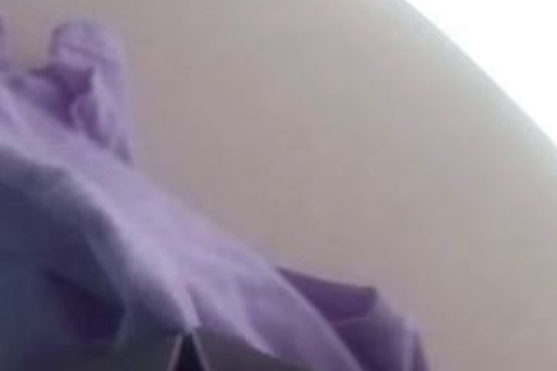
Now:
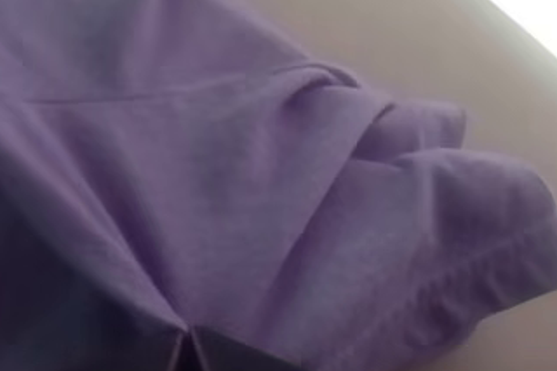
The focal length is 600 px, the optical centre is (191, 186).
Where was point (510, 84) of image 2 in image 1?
[547, 218]
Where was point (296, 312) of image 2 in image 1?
out of view
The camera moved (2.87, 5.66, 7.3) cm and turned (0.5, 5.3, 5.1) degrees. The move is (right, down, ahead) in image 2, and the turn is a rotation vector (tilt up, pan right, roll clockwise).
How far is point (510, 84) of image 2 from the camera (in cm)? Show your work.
Match in image 1: (547, 218)
Lens distortion: too large to triangulate
Depth by eye ≈ 27.4 cm
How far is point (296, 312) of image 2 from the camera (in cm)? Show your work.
Match in image 1: out of view, so can't triangulate
Depth by eye ≈ 14.4 cm
